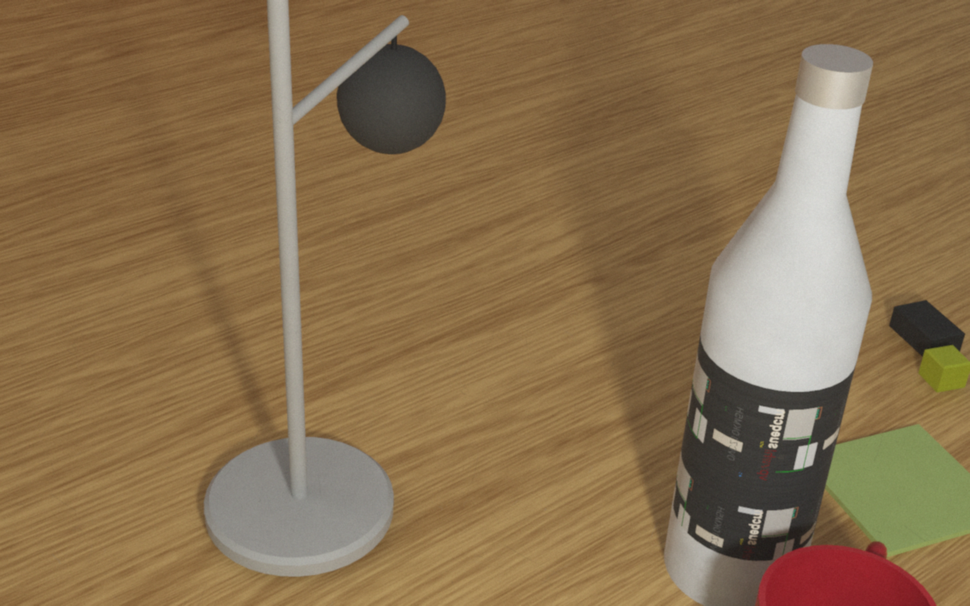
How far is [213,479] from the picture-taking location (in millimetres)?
756

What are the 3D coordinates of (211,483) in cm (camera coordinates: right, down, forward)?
(-15.5, 10.2, 75.2)

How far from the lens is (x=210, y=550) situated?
726 mm

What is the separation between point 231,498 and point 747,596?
0.287 metres

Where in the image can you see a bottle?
(775, 352)

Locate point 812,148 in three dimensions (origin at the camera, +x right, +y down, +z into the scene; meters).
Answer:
(0.143, -0.067, 0.577)

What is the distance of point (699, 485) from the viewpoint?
67.6 cm

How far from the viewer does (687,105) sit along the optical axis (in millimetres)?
1226

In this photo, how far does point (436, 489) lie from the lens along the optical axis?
0.775 meters

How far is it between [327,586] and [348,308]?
264 millimetres

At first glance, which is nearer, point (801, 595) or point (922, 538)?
point (801, 595)

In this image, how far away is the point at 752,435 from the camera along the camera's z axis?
2.095 ft

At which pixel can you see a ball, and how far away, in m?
(392, 101), 0.661 m

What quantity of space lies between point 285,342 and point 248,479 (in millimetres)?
111

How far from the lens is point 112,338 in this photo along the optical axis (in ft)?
2.900

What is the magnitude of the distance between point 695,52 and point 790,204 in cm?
76.9

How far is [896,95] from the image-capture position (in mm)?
1267

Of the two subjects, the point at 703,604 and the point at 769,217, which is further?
the point at 703,604

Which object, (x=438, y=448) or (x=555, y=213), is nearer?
(x=438, y=448)
